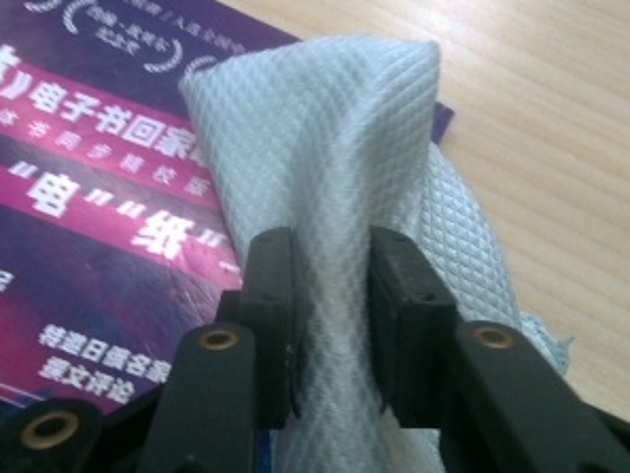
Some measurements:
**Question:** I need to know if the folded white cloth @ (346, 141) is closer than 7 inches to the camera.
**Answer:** yes

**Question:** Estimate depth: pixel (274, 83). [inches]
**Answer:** about 3.9 inches

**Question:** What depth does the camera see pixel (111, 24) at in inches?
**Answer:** about 5.5 inches

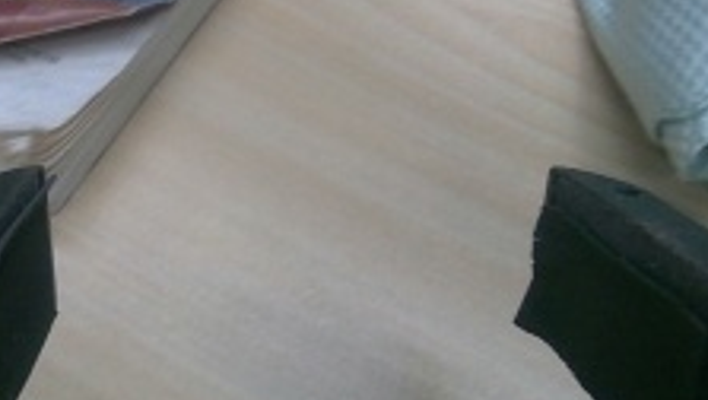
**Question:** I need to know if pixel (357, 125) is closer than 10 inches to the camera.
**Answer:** yes

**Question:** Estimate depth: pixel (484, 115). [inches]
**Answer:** about 6.6 inches

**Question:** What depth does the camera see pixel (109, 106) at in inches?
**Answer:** about 5.8 inches

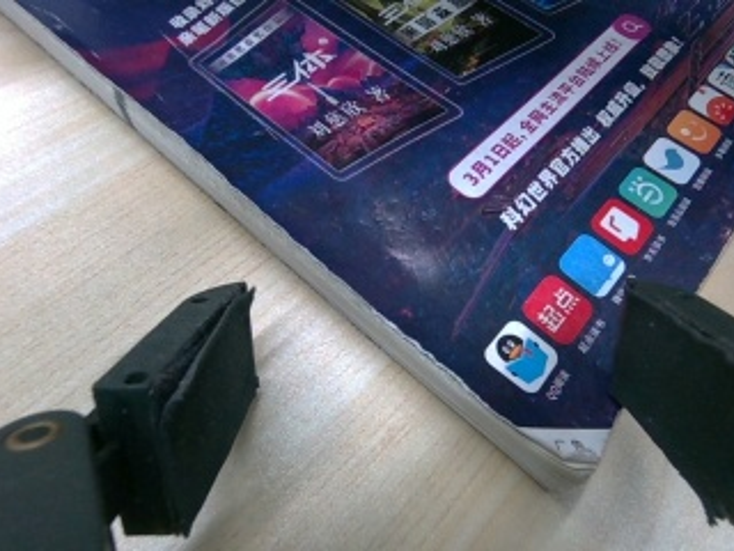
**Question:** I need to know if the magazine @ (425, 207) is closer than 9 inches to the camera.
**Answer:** yes

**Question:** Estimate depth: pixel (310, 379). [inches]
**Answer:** about 4.2 inches

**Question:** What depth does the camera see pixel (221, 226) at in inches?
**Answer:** about 4.8 inches

